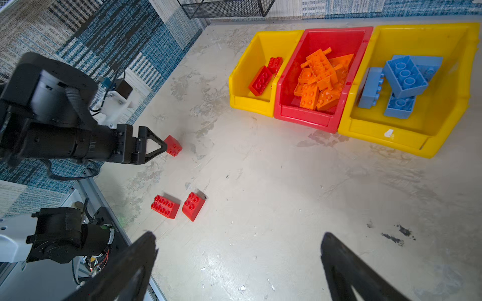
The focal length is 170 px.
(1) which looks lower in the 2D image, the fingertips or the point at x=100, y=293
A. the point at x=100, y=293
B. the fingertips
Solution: A
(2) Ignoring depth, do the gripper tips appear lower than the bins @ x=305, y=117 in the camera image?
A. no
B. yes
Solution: B
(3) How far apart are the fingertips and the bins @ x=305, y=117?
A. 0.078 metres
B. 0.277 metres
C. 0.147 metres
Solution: B
